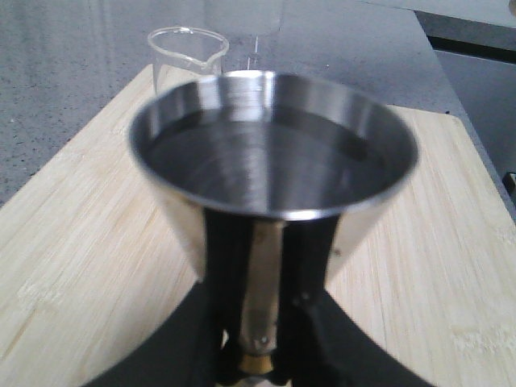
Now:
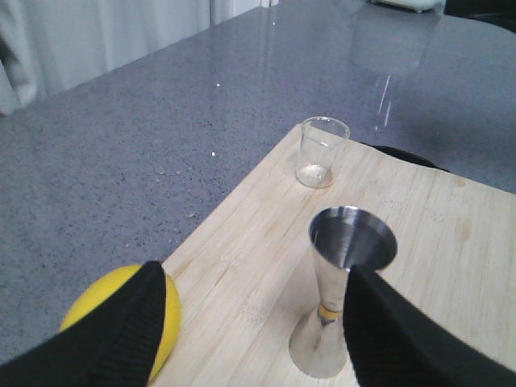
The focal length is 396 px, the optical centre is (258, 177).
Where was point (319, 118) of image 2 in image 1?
[177, 31]
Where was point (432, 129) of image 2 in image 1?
[320, 62]
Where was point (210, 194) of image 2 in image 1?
[5, 182]
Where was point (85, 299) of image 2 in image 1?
out of view
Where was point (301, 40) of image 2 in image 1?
out of view
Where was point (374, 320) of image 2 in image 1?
on the gripper
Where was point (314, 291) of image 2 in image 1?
hidden
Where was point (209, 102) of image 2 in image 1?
[5, 54]
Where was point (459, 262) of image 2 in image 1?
[415, 204]
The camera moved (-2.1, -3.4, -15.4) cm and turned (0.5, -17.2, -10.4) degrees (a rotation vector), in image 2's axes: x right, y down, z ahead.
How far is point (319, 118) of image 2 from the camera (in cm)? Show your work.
In image 1: (177, 31)
Lens distortion: small
Without the rotation = (177, 31) rotated by (-0.5, 17.2, 10.4) degrees = (324, 34)
Parallax in y = 34 - 118 = -84 px
Pixels from centre = 34 - 177 = -143 px
Depth = (focal length * move down - pixels from centre * move ahead) / parallax = (396 * (-3.4) - (-143) * (-15.4)) / (-84) = (-1346.4 - 2202.2) / (-84) = -3548.6 / (-84) = 42.2 cm
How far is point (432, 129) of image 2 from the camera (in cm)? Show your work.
In image 1: (320, 62)
Lens distortion: small
Without the rotation = (320, 62) rotated by (-0.5, 17.2, 10.4) degrees = (474, 80)
Parallax in y = 80 - 129 = -49 px
Pixels from centre = 80 - 177 = -97 px
Depth = (focal length * move down - pixels from centre * move ahead) / parallax = (396 * (-3.4) - (-97) * (-15.4)) / (-49) = (-1346.4 - 1493.8) / (-49) = -2840.2 / (-49) = 58.0 cm
